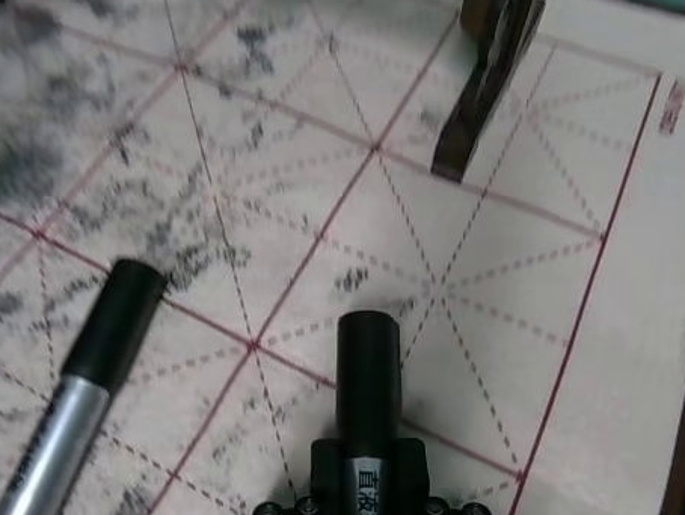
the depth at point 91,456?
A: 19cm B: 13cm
A
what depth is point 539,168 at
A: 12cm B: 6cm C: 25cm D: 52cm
C
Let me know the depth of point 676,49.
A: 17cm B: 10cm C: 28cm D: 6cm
C
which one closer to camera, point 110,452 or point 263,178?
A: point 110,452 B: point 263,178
A
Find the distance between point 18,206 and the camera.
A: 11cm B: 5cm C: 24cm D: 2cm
C
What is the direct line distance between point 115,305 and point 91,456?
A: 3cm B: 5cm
B
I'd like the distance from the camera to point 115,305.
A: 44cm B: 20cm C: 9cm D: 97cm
B
